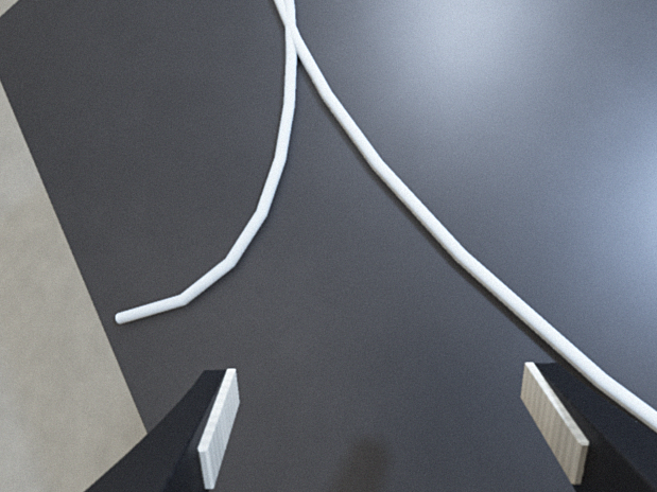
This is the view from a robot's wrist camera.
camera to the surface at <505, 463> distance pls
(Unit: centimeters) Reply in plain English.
Around 19.1 cm.
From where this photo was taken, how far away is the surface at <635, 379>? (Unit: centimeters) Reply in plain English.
18.4 cm.
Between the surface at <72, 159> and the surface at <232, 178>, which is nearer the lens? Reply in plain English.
Closer: the surface at <232, 178>
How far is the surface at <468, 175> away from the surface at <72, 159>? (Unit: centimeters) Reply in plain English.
I'd say 25.1 cm.
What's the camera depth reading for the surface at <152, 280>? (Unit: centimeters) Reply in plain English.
It's 26.3 cm away.
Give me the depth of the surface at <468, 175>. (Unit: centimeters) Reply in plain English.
The camera is 22.2 cm from the surface at <468, 175>.
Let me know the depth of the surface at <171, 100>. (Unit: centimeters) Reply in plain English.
28.9 cm, roughly.
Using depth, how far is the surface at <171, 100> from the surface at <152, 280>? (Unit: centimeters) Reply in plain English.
Best guess: 11.5 cm.
